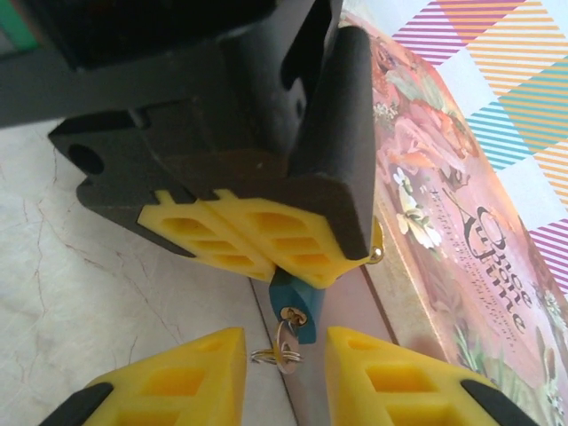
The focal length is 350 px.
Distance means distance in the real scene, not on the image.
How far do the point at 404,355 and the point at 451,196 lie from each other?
0.412 feet

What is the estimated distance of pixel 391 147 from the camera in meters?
0.15

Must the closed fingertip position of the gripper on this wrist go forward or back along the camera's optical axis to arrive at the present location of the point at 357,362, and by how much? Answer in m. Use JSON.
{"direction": "back", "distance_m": 0.022}

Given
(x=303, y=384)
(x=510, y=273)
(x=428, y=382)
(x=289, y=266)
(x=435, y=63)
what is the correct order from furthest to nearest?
(x=435, y=63), (x=510, y=273), (x=303, y=384), (x=289, y=266), (x=428, y=382)

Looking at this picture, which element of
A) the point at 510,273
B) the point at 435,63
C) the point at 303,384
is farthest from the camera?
the point at 435,63

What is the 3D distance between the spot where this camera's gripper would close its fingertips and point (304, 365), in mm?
76

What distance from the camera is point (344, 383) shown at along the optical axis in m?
0.07

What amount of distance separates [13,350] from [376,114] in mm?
165

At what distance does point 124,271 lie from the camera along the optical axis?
144 mm

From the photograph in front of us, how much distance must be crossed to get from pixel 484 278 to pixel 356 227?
0.13 metres

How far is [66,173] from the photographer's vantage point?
146mm

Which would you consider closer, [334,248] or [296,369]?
[334,248]

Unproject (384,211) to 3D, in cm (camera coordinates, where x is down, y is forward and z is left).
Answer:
(-0.1, 12.7, -3.8)

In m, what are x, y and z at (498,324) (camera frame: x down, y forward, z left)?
(0.047, 0.147, -0.093)

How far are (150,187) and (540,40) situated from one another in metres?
0.54

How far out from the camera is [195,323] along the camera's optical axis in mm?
154

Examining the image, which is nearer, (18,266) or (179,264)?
(18,266)

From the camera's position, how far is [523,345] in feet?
0.50

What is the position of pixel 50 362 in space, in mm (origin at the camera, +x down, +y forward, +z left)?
(50, 116, 77)

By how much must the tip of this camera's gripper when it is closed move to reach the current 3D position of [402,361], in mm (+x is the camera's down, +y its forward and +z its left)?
(-5, -21, -24)

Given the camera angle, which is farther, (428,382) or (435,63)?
(435,63)

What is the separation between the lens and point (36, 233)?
0.13 m

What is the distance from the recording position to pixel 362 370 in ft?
0.22

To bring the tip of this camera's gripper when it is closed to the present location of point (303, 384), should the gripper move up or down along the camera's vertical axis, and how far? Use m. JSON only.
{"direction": "down", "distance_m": 0.044}

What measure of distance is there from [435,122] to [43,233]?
0.21 meters

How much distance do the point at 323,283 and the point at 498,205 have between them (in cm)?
18.1

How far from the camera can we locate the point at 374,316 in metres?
0.13
